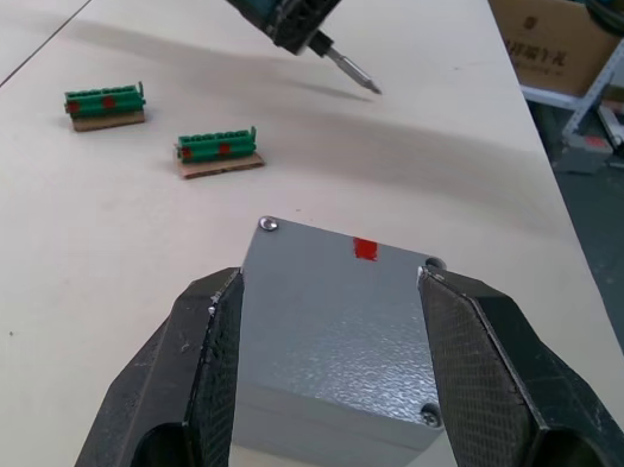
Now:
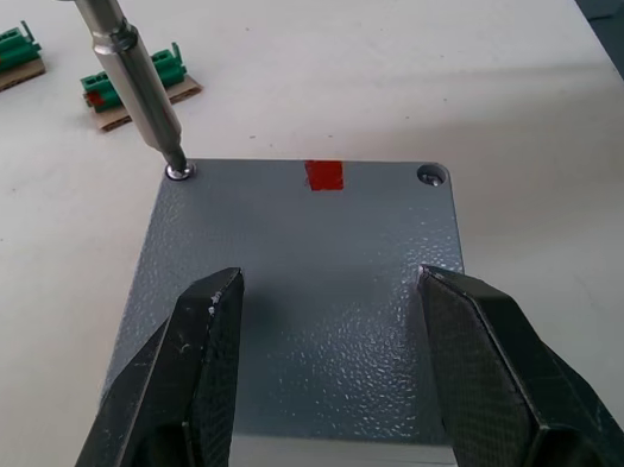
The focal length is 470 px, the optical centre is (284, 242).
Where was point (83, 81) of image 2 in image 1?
[181, 138]
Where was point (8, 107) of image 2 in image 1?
[112, 142]
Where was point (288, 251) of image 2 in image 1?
[336, 292]
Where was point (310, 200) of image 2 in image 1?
[353, 264]
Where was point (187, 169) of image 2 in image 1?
[273, 224]
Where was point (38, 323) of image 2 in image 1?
[117, 310]
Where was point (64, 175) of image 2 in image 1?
[150, 204]
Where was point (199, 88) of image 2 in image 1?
[262, 163]
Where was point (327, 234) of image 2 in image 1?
[362, 287]
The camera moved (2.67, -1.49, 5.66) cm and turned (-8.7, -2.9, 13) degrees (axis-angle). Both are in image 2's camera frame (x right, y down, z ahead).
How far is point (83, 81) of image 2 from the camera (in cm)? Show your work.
In image 1: (181, 138)
Lens distortion: small
Corrected for the turn = (181, 138) rotated by (8.7, 2.9, -13) degrees = (172, 87)
Disparity in x = 172 - 83 = 89 px
Pixels from centre = 172 - 284 = -112 px
Depth = (focal length * move right - pixels from centre * move ahead) / disparity = (470 * 2.67 - (-112) * 5.66) / 89 = (1254.9 - (-633.92)) / 89 = 1888.82 / 89 = 21.2 cm
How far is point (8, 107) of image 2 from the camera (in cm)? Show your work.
In image 1: (112, 142)
Lens distortion: small
Corrected for the turn = (112, 142) rotated by (8.7, 2.9, -13) degrees = (106, 108)
Disparity in x = 106 - 8 = 98 px
Pixels from centre = 106 - 284 = -178 px
Depth = (focal length * move right - pixels from centre * move ahead) / disparity = (470 * 2.67 - (-178) * 5.66) / 98 = (1254.9 - (-1007.48)) / 98 = 2262.38 / 98 = 23.1 cm
